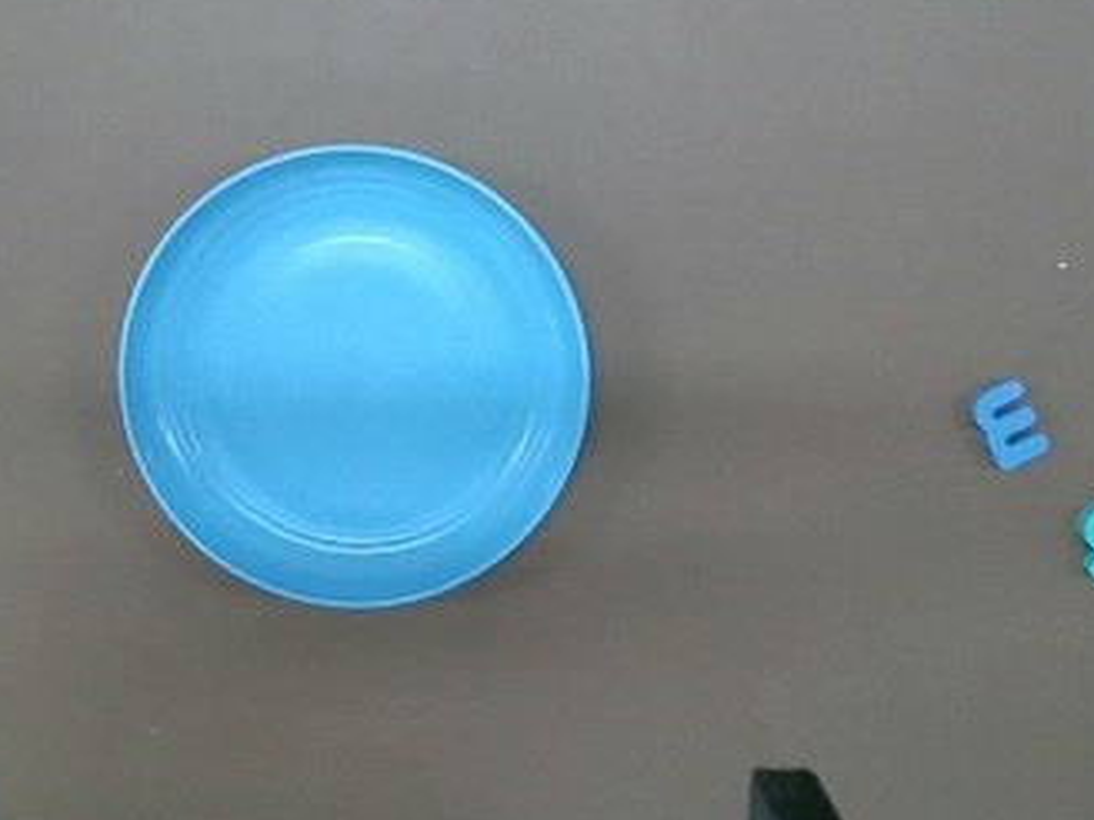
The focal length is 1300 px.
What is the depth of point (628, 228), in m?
0.560
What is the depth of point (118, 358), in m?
0.569
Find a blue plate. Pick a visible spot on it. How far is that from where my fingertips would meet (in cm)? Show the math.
Where the fingertips would meet: pixel (372, 799), depth ≈ 16.4 cm
Blue plate: pixel (351, 361), depth ≈ 56.3 cm
Ahead = object depth − fingertip depth = 56.3 − 16.4 = 39.9 cm
Right of the fingertips ≈ -3.4 cm
Down from the fingertips ≈ -4.0 cm
Straight-line distance = √(ahead² + right² + down²) = √(39.9² + (-3.4)² + (-4.0)²) = 40.2 cm
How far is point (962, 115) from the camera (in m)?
0.552
